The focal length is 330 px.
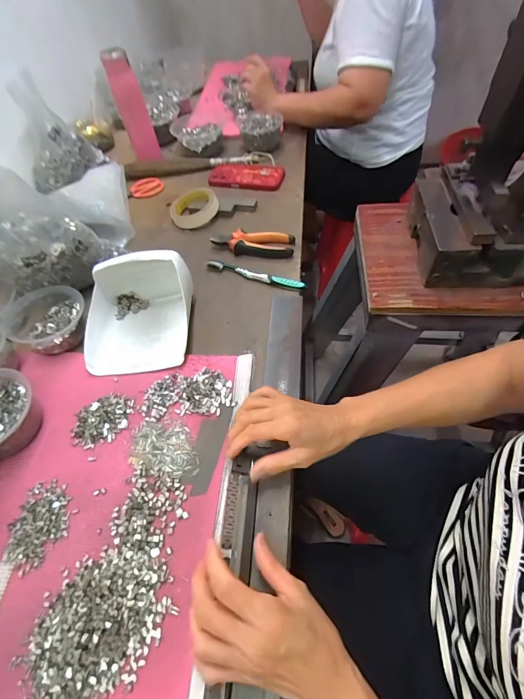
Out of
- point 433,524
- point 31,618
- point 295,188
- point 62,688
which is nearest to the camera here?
point 62,688

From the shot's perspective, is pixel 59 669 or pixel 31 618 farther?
pixel 31 618

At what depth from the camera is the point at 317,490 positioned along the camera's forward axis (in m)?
0.55

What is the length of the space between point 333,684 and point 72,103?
1.42 m

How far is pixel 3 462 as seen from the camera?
416 millimetres

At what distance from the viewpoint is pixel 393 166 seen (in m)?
1.00

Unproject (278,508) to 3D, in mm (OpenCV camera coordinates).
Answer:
(19, 176, 372)

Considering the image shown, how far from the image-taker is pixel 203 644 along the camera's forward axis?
0.26 m

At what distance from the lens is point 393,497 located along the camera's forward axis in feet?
1.74

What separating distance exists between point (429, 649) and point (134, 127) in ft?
3.65

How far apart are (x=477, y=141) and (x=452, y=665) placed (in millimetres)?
644

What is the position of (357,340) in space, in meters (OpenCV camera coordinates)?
(0.188, -0.017, 0.659)

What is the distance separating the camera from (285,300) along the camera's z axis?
0.53 metres

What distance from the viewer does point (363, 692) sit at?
0.26 metres

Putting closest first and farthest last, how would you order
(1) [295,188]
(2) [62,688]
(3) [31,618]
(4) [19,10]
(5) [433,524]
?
(2) [62,688]
(3) [31,618]
(5) [433,524]
(1) [295,188]
(4) [19,10]

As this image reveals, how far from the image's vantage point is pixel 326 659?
257 mm

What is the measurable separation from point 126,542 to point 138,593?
0.160 ft

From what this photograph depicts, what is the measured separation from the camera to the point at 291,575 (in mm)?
303

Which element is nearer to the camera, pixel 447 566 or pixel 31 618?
pixel 31 618

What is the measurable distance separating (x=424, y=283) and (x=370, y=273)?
3.64 inches

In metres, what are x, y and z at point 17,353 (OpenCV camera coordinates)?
(-0.366, 0.006, 0.502)

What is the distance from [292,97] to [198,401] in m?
0.82

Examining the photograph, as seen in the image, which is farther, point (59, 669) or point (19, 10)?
point (19, 10)
